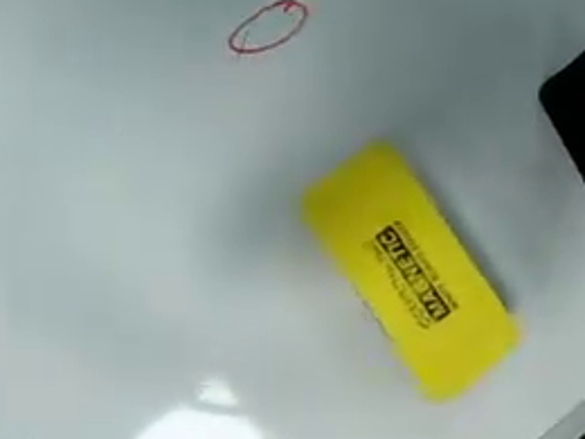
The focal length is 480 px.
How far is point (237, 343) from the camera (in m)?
0.224
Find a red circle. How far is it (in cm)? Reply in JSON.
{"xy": [286, 14], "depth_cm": 22.9}
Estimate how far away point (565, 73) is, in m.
0.200
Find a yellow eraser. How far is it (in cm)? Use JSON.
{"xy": [372, 212], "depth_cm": 20.0}
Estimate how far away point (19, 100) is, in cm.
23.4
